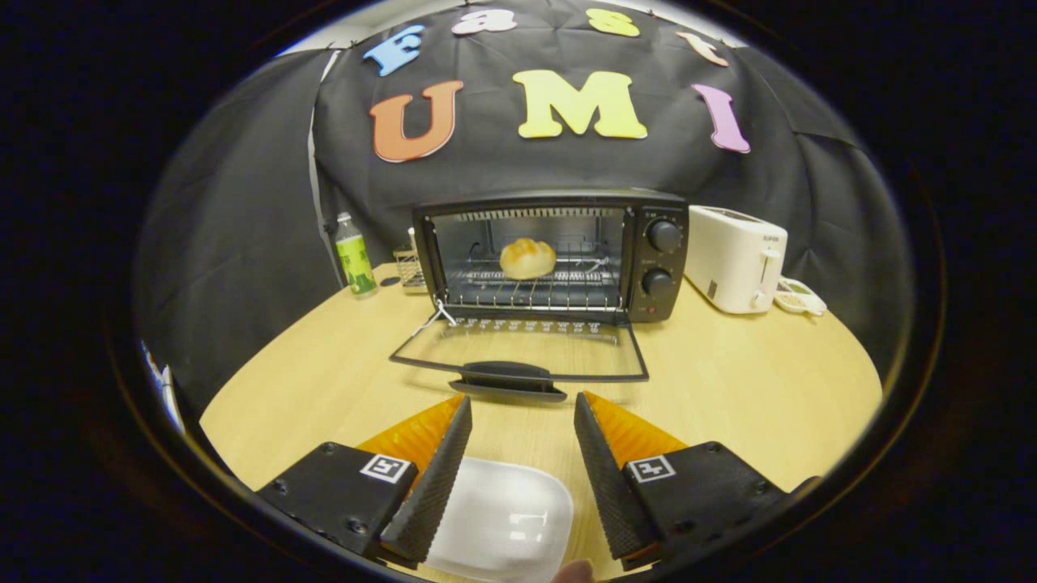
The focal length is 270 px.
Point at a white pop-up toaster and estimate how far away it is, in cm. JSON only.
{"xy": [736, 257], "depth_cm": 27.8}
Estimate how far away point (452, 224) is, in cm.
37.0
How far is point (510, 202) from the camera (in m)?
0.272
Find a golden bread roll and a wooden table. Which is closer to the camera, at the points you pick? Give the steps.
Golden bread roll: at (527, 258), depth ~ 33.0 cm
Wooden table: at (729, 389), depth ~ 19.9 cm
Compare the depths: 19.9 < 33.0
Answer: wooden table
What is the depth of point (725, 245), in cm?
29.2
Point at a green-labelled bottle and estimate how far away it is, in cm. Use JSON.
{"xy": [355, 257], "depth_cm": 45.3}
